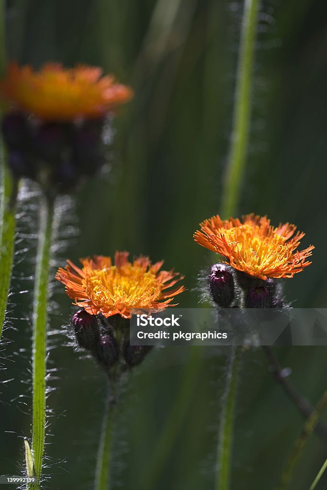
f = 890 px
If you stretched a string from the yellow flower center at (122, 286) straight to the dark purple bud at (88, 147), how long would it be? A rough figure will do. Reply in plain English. In the real scene, the yellow flower center at (122, 286) and the dark purple bud at (88, 147) are separated by 0.02 m, point to point.
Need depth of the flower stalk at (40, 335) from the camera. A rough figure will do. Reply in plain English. The flower stalk at (40, 335) has a depth from the camera of 0.14 m.
